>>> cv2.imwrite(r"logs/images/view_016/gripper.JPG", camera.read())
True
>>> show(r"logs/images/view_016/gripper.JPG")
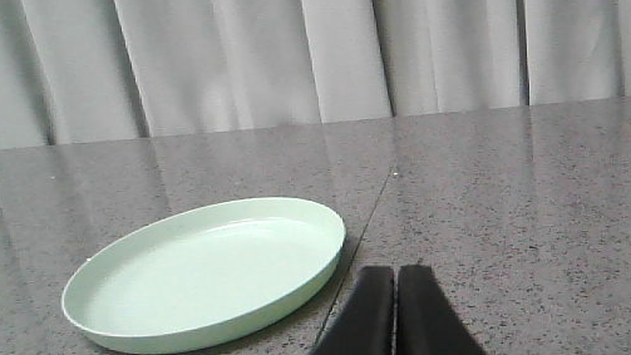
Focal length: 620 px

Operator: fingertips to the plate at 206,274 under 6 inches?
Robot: No
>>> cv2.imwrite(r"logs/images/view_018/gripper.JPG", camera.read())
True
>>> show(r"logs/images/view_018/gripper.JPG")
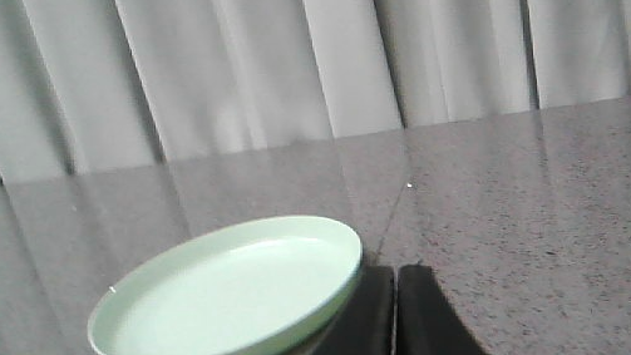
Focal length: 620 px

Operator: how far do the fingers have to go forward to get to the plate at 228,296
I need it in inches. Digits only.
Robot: 11.0
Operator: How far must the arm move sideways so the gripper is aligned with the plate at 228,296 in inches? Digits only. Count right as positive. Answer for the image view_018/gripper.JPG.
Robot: -4.6
